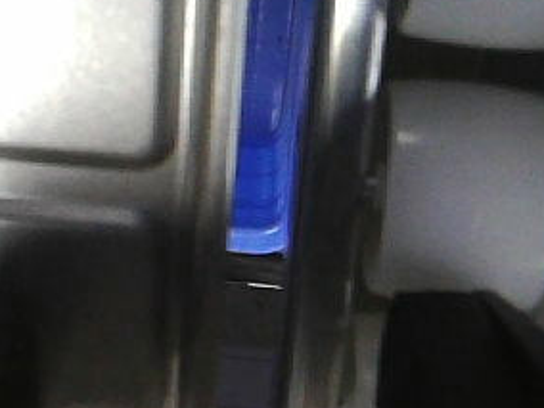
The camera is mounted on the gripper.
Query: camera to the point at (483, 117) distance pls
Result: Somewhere near 11.3 cm.
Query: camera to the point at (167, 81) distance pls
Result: Somewhere near 10.4 cm.
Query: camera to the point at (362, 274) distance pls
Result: Somewhere near 12.0 cm.
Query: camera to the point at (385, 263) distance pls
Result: Somewhere near 11.6 cm.
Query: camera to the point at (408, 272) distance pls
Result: Somewhere near 11.5 cm.
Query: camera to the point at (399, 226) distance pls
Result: Somewhere near 11.3 cm.
